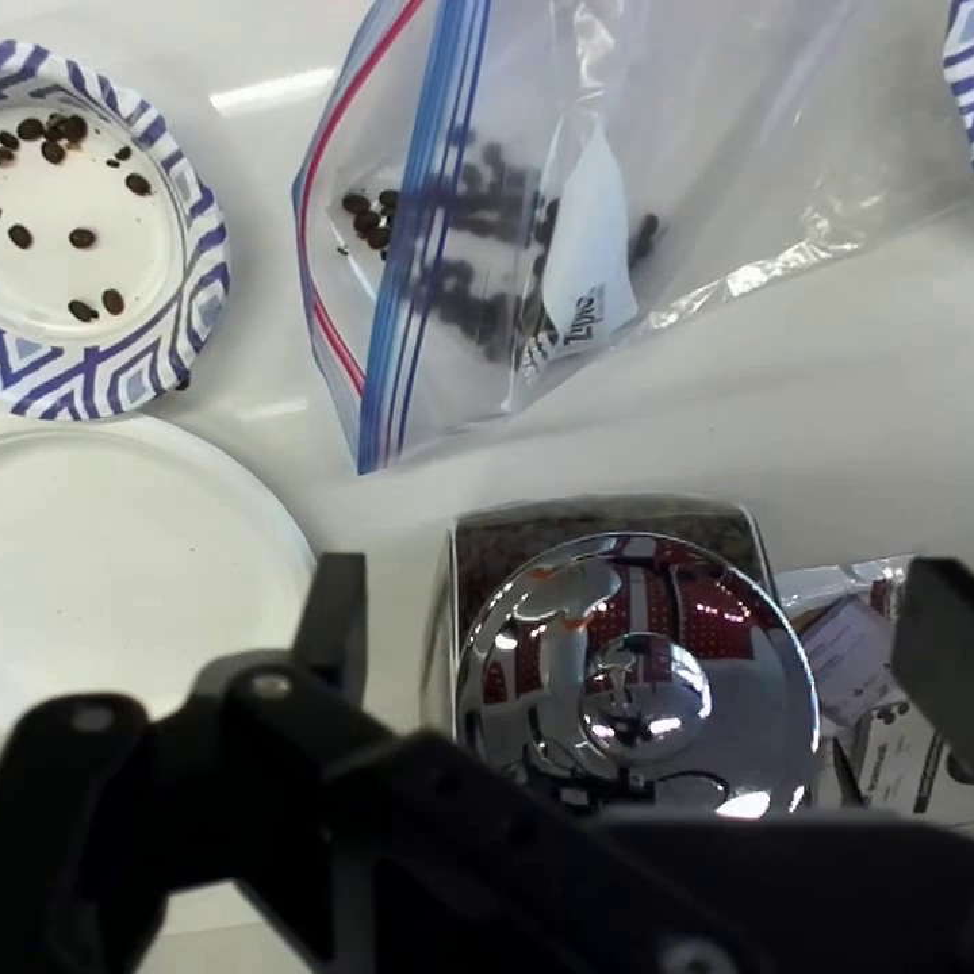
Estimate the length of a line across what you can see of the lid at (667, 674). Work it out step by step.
Real size: about 12.6 cm
Endpoints: (460, 664), (811, 681)
Apparent size = sqrt((811 - 460)^2 + (681 - 664)^2) = 351 px
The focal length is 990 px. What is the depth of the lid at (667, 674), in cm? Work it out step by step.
Depth = focal length * real size / apparent size = 990 * 12.6 / 351 = 35.5 cm
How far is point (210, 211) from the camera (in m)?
0.381
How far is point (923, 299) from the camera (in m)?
0.433
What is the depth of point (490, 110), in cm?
38.8
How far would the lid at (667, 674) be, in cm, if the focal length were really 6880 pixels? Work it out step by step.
Depth = focal length * real size / apparent size = 6880 * 12.6 / 351 = 247.0 cm
